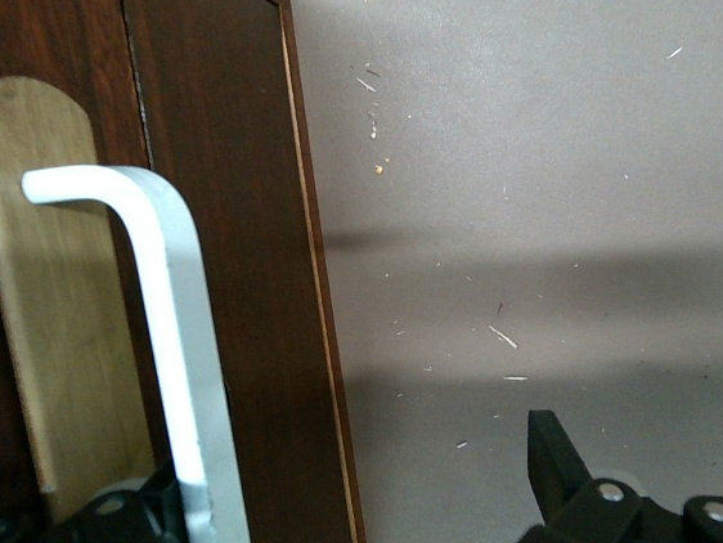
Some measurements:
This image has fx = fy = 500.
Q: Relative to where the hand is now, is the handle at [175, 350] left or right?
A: The handle at [175, 350]? left.
